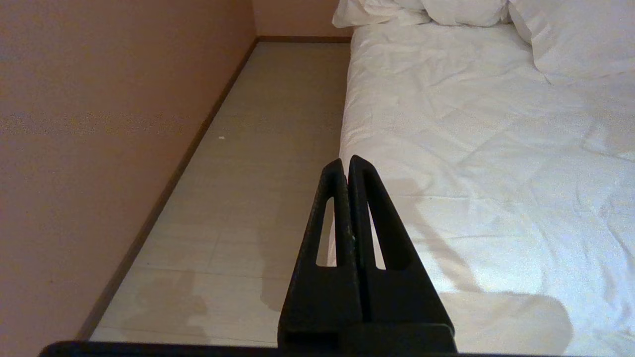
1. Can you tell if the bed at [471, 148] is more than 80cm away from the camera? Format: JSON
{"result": false}
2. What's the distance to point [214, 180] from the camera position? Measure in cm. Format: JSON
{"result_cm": 133.3}
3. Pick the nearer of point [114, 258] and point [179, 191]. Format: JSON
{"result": "point [114, 258]"}
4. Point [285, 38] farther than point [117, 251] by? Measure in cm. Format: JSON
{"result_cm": 121.4}
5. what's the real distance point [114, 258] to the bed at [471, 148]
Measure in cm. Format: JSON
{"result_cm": 104.5}
